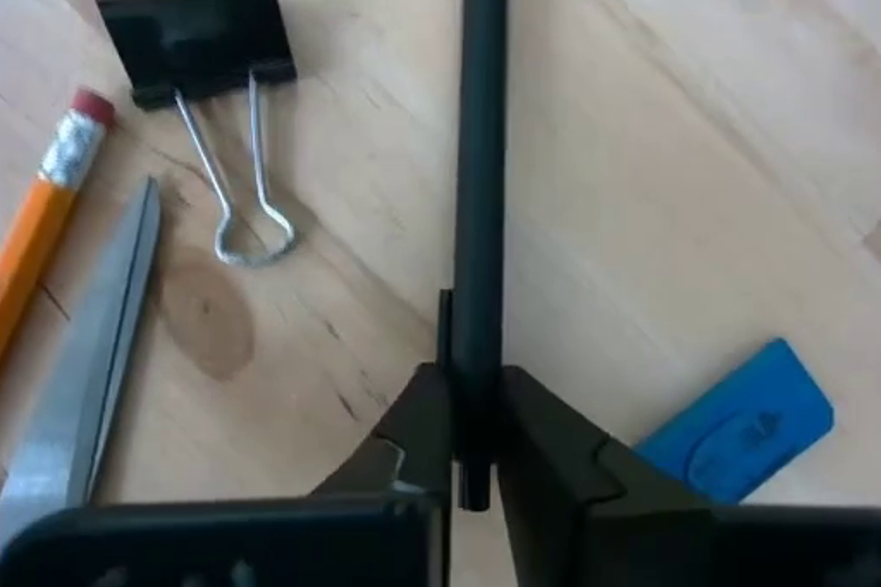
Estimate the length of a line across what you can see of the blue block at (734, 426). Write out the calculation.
True size: about 2.1 cm
Opposite edges: (707, 391), (772, 475)
Size in the image = sqrt((772 - 707)^2 + (475 - 391)^2) = 106 px
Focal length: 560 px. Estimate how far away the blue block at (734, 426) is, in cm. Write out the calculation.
Distance = focal length * true size / size in the image = 560 * 2.1 / 106 = 11.1 cm
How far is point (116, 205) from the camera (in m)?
0.109
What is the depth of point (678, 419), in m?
0.113
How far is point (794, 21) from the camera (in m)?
0.126
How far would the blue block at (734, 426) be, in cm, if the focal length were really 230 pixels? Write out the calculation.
Distance = focal length * true size / size in the image = 230 * 2.1 / 106 = 4.6 cm
